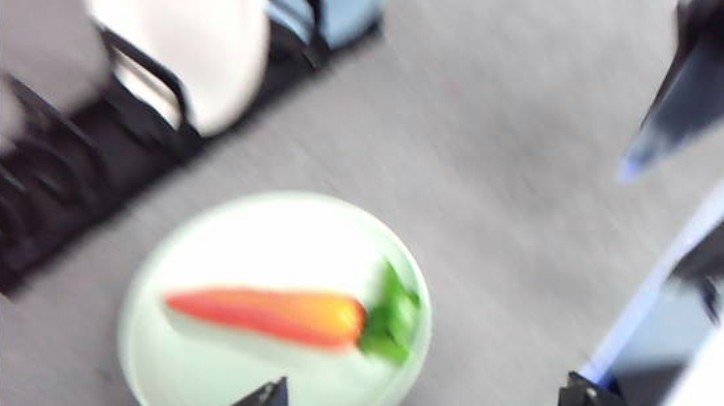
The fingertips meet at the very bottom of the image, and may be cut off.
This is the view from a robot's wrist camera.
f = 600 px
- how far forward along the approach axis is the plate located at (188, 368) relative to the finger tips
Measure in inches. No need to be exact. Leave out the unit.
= 10
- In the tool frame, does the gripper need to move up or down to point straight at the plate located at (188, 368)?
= down
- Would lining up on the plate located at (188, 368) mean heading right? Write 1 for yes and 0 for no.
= 0
